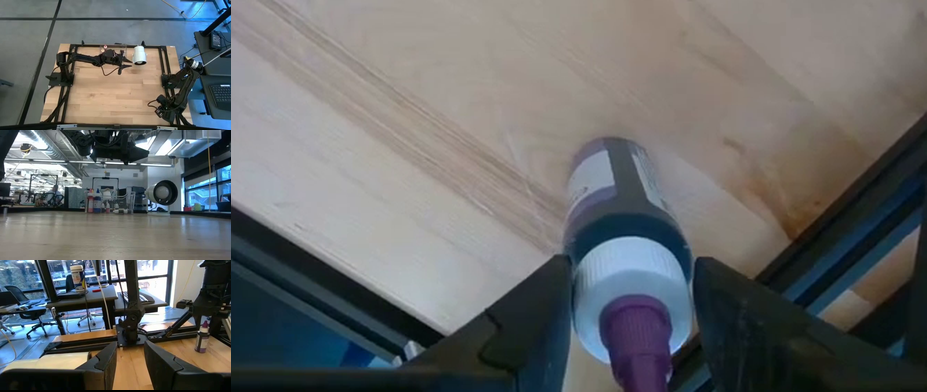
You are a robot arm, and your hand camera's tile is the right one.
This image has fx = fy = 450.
**How much further from the camera does the surface at (582, 87) appear to be than the purple-tipped food coloring bottle at (620, 258)?
A. 0.047 meters B. 0.067 meters C. 0.023 meters D. 0.033 meters**
B

**depth from camera for the surface at (778, 382)
A. 0.067 meters B. 0.128 meters**
A

**How far away does the surface at (506, 23) sit from the point where this was shot?
A. 1.248 meters B. 0.307 meters C. 0.153 meters D. 0.619 meters**
C

